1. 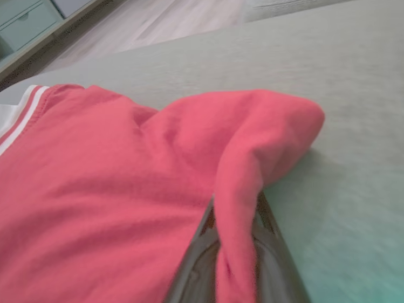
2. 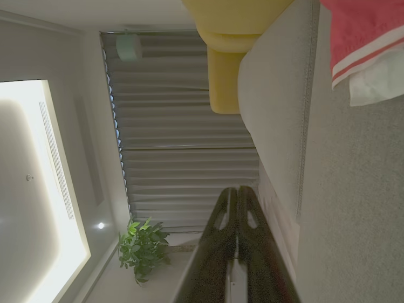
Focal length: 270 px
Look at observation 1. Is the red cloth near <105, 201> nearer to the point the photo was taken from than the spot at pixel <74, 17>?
yes
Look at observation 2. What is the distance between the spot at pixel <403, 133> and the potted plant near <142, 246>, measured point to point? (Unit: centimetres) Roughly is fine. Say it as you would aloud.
three hundred sixty-two centimetres
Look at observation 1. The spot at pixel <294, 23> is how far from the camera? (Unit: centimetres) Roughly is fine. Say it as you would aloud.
twenty-three centimetres
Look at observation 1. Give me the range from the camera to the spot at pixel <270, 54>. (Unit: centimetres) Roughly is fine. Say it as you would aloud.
nineteen centimetres
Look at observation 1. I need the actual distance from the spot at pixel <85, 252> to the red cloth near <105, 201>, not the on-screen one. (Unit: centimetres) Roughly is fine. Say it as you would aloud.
two centimetres
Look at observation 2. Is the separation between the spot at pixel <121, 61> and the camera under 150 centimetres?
no
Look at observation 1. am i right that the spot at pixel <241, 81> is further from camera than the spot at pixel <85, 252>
yes
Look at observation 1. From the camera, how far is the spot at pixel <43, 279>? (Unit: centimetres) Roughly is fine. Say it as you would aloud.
ten centimetres
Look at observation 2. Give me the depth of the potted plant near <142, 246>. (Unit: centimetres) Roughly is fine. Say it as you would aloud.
three hundred forty-four centimetres
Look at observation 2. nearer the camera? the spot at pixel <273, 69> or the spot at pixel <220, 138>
the spot at pixel <273, 69>
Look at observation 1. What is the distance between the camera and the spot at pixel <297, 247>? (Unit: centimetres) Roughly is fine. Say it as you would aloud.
nine centimetres
